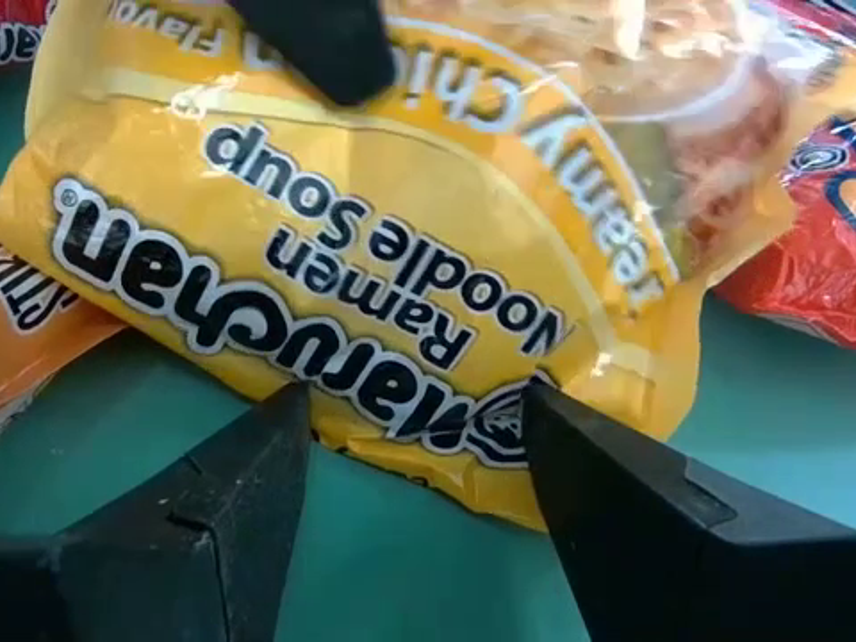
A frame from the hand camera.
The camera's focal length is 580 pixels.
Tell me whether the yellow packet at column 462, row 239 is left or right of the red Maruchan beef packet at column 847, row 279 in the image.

Left.

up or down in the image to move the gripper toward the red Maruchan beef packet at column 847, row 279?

Up.

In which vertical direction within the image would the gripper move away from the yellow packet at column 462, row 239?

Down.

